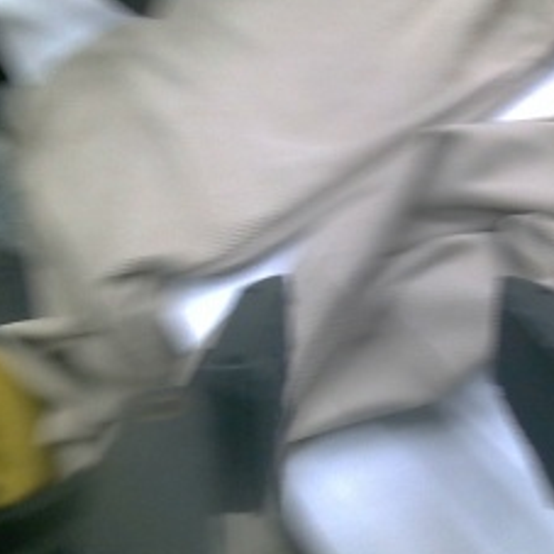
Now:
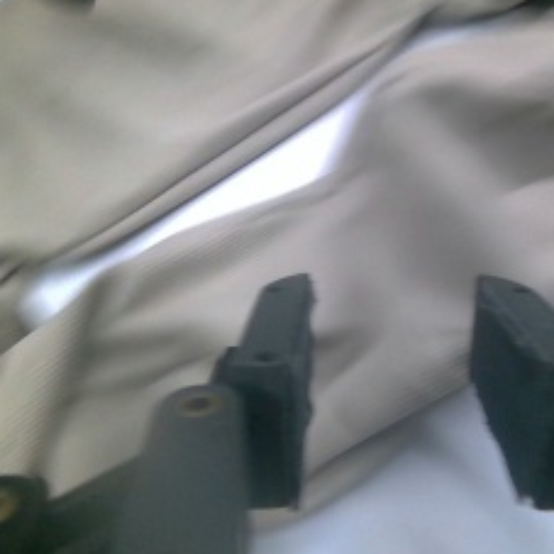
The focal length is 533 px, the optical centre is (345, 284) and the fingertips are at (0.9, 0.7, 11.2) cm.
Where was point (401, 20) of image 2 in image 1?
[545, 41]
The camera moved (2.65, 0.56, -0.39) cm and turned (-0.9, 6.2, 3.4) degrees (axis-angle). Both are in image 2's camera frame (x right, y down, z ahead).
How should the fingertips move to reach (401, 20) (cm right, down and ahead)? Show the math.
Same point in image 1: (545, 41)
Lens distortion: small
Corrected for the turn = (545, 41) rotated by (0.9, -6.2, -3.4) degrees = (468, 29)
Disparity in x = 468 - 401 = 67 px
Pixels from centre = 468 - 345 = 123 px
Depth = (focal length * move right - pixels from centre * move ahead) / disparity = (533 * 2.65 - 123 * (-0.39)) / 67 = (1412.45 - (-47.97)) / 67 = 1460.42 / 67 = 21.8 cm
Right of the camera = (x - centre x) * depth / focal length = (401 - 345) * 21.8 / 533 = 2.3 cm
Down from the camera = (y - centre y) * depth / focal length = (20 - 284) * 21.8 / 533 = -10.8 cm
From the fingertips = (right, down, depth) - fingertips = (2.3, -10.8, 21.8) - (0.9, 0.7, 11.2) = (1.4, -11.5, 10.6) cm
Between the fingers? no
